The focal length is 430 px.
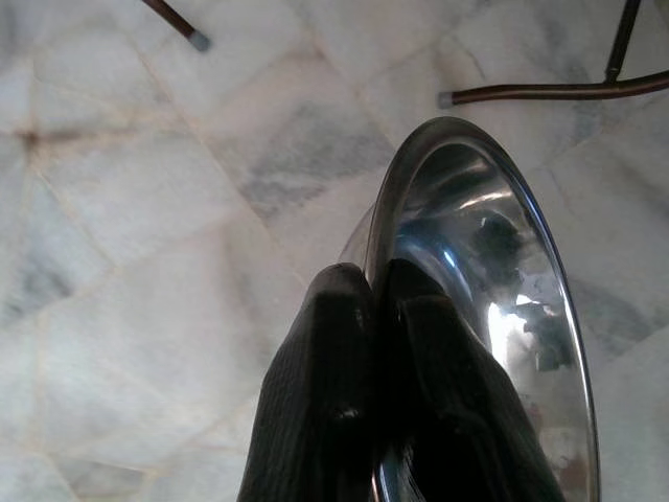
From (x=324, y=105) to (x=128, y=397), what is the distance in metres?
0.529

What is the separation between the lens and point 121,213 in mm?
641

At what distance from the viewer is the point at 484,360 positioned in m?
0.064

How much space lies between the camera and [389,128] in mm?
667

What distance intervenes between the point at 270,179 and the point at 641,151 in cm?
65.1

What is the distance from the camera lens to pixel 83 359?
0.613 metres

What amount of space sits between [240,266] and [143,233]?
157mm

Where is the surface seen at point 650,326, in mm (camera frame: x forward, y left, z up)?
(641, -478, -112)

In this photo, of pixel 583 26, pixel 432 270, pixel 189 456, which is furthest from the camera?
pixel 583 26

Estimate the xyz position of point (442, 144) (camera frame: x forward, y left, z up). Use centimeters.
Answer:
(13.5, -3.3, 3.5)

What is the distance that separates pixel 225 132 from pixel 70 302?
34.5 centimetres

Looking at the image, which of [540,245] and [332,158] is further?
[332,158]

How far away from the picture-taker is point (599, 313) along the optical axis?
2.105 ft

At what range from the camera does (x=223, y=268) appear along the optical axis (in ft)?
2.078

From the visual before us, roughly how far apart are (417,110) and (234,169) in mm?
306

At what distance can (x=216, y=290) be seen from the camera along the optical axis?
62.8 centimetres

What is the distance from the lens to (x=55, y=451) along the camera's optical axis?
0.597m

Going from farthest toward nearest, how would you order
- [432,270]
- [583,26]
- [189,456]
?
[583,26] → [189,456] → [432,270]

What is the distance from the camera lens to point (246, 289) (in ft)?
2.065

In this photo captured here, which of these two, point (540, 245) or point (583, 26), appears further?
point (583, 26)

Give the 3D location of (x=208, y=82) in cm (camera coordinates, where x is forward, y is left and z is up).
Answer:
(66.7, 20.6, 27.2)

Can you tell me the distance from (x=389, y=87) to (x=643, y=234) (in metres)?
0.491

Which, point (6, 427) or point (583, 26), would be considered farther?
point (583, 26)
